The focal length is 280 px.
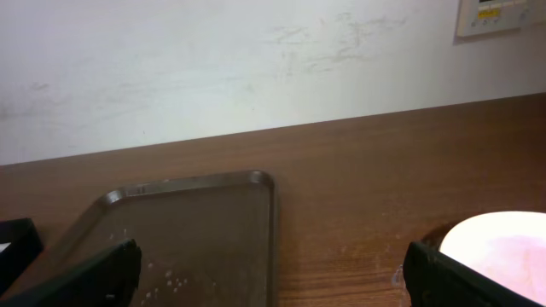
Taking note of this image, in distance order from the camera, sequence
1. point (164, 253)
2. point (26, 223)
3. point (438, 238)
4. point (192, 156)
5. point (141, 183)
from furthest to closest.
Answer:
point (192, 156) > point (141, 183) > point (26, 223) > point (164, 253) > point (438, 238)

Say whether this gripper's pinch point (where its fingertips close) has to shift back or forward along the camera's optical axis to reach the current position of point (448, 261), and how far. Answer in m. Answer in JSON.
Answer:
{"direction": "back", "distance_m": 0.020}

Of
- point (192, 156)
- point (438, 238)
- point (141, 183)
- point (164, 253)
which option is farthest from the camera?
point (192, 156)

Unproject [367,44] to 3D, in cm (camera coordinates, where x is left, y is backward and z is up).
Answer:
(-19.3, -55.0, 21.5)

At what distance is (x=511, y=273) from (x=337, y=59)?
44.3 centimetres

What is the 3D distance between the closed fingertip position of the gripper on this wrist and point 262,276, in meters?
0.220

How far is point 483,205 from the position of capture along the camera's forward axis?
1.087 ft

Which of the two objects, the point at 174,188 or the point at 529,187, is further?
the point at 174,188

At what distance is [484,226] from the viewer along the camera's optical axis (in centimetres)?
28.1

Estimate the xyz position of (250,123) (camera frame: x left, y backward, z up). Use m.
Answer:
(0.046, -0.634, 0.067)

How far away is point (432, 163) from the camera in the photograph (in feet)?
1.381

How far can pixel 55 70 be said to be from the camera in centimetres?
57.9

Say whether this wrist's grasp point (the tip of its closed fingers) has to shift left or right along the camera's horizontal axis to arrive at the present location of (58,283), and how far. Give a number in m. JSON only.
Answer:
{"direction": "left", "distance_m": 0.049}

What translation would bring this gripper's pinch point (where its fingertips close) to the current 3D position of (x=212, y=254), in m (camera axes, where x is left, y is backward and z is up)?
(0.070, -0.237, -0.088)

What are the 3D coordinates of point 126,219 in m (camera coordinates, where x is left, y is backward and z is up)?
(0.219, -0.420, -0.102)

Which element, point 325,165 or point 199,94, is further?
point 199,94

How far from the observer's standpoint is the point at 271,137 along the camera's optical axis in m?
0.592

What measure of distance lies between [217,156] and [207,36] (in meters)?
0.240

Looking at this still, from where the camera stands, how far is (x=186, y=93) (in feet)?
1.973

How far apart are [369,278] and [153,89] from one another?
21.49 inches

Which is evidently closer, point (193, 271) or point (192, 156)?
point (193, 271)

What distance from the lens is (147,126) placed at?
2.092ft

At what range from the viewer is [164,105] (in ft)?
2.014

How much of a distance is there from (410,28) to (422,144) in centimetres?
23.4

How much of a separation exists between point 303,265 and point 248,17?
455 mm

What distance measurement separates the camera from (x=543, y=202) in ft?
1.055

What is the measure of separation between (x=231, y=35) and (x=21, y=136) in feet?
1.837
